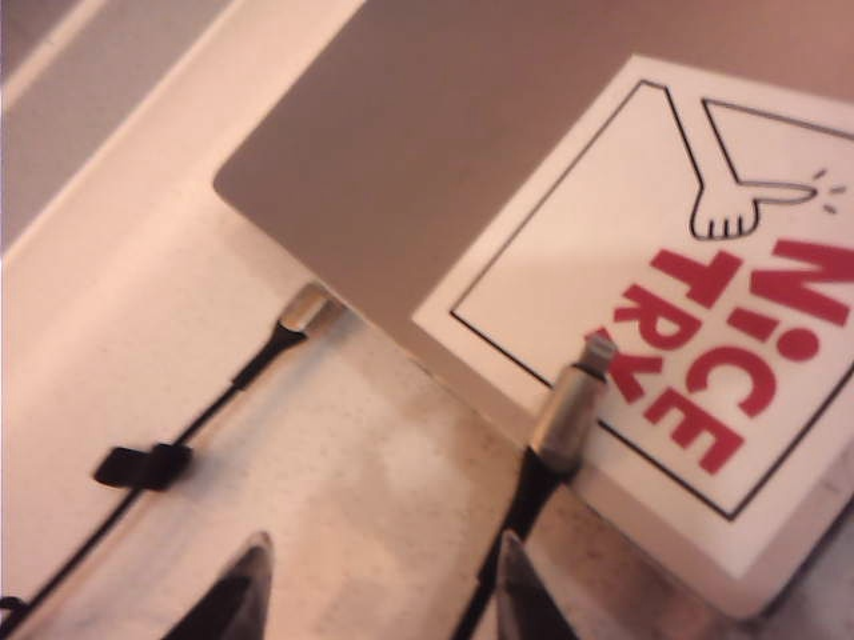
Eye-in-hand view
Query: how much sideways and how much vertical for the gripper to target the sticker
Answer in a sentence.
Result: Depth aside, aligning with the sticker needs a move of 6.1 cm to the right and 3.4 cm up.
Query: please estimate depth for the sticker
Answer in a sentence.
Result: The distance from the camera to the sticker is 12.8 cm.
